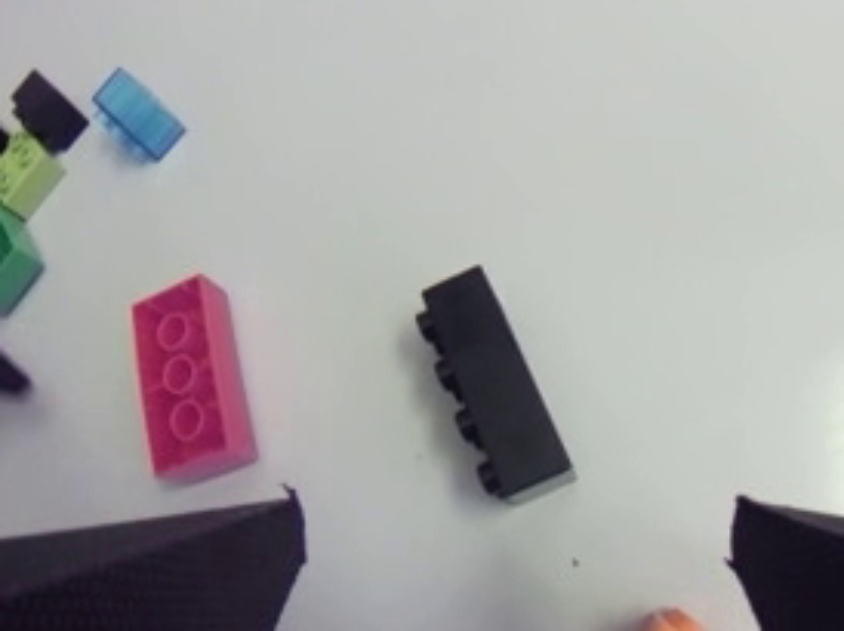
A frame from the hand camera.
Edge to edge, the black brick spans 2.1 cm.
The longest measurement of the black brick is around 6.4 cm.
